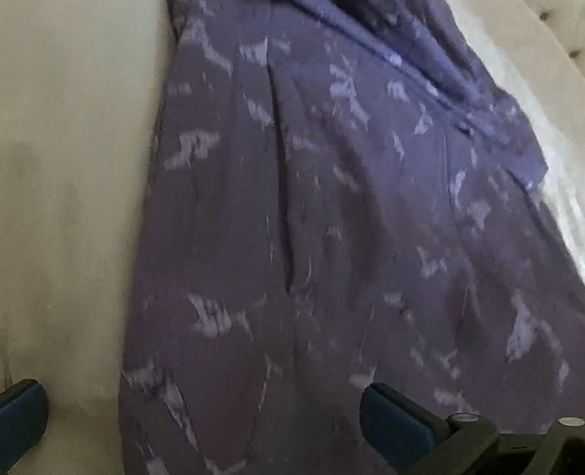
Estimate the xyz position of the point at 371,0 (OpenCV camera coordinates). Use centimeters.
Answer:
(6.4, -17.5, 33.5)

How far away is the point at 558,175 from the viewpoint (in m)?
0.724

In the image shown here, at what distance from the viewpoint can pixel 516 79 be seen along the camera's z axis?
85.8 cm

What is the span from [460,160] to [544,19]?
53.01 inches

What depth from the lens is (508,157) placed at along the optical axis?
0.503m

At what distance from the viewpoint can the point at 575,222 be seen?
2.194ft

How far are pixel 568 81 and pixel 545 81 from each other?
0.237 metres

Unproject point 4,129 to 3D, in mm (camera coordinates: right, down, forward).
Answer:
(-105, -43, 159)

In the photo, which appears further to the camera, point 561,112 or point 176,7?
point 561,112

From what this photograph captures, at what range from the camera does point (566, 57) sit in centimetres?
130.4

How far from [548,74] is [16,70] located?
3.974 ft

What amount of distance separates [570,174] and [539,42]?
61.5 cm

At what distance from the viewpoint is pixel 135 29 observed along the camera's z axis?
233 mm

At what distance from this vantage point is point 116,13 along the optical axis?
0.229 m

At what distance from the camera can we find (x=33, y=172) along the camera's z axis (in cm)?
15.9

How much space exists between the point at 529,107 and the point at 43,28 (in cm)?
84.2

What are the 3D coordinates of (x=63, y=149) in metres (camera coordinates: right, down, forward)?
(-0.085, -0.035, 0.171)

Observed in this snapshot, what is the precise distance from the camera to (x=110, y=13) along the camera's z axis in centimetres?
22.6
